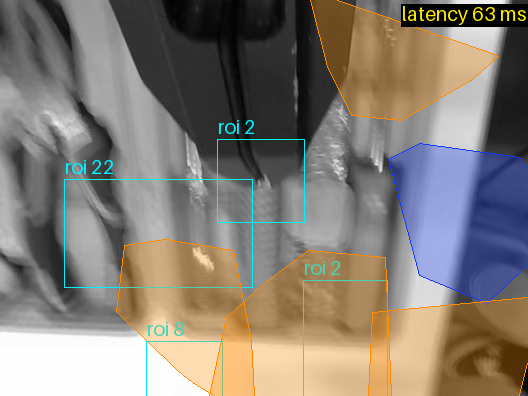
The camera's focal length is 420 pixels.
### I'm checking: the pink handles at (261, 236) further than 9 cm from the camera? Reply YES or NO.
YES.

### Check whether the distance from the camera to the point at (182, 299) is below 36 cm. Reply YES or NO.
YES.

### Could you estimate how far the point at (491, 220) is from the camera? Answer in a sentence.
From the lens, the point at (491, 220) is about 31.8 cm away.

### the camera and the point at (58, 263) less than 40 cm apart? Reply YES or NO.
YES.

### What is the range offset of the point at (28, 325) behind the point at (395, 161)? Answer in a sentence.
Relative to the point at (395, 161), the point at (28, 325) is further back by 4.6 cm.

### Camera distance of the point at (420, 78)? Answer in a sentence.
The z-distance from the camera to the point at (420, 78) is 17.6 cm.

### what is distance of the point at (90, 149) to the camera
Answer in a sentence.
Looking through the camera, the point at (90, 149) is about 19.6 cm away.

